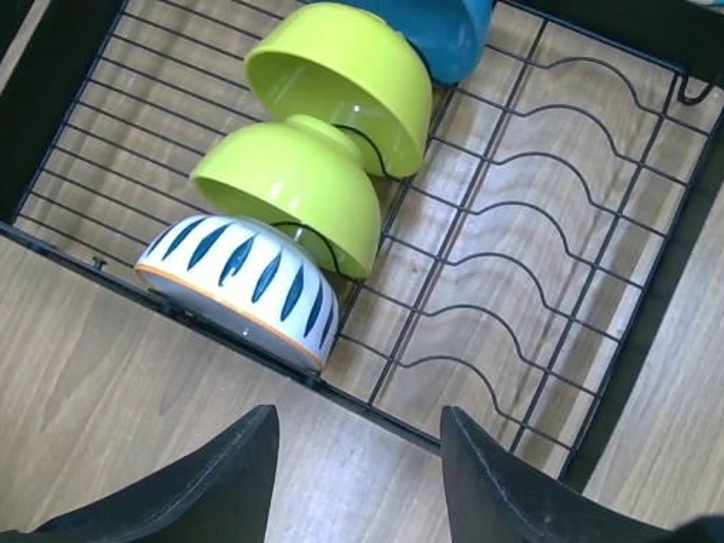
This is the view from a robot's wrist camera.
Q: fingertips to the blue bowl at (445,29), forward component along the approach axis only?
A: Roughly 11.0 inches ahead of the tips.
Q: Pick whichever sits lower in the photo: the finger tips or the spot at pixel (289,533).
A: The spot at pixel (289,533) is lower in the photo.
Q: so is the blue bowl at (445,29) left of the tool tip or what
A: no
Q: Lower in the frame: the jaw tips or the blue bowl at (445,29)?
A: In the frame, the jaw tips appear lower than the blue bowl at (445,29).
